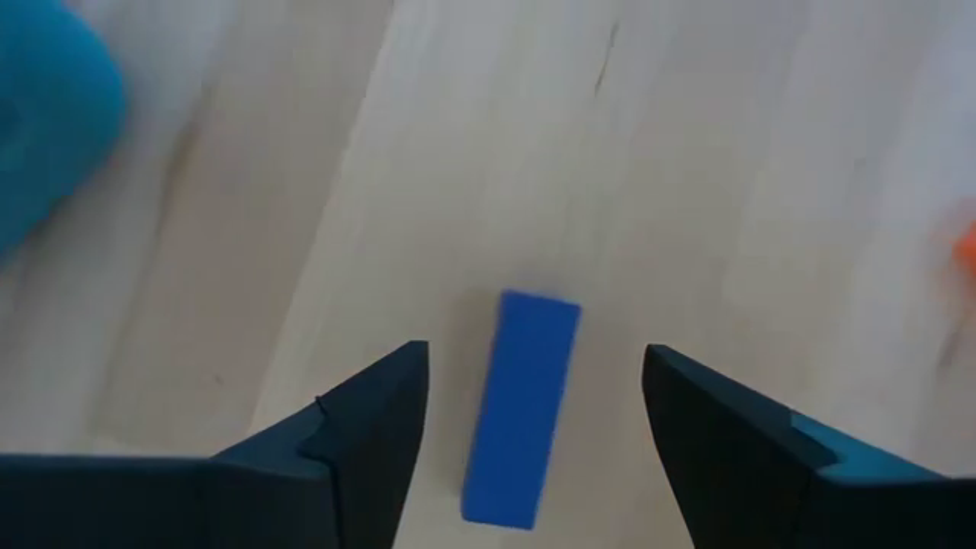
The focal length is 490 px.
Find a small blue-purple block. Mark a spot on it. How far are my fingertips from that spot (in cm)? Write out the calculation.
Where the fingertips would meet: at (538, 365), depth ~ 11.0 cm
Small blue-purple block: at (523, 409), depth ~ 16.5 cm
Ahead = object depth - fingertip depth = 16.5 - 11.0 = 5.5 cm
Right of the fingertips ~ 0.0 cm
Down from the fingertips ~ 2.5 cm
Total distance = sqrt(ahead**2 + right**2 + down**2) = sqrt(5.5**2 + 0.0**2 + 2.5**2) = 6.0 cm
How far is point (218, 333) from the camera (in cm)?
16.6
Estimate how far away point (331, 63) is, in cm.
17.4
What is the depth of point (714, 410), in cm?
7.6
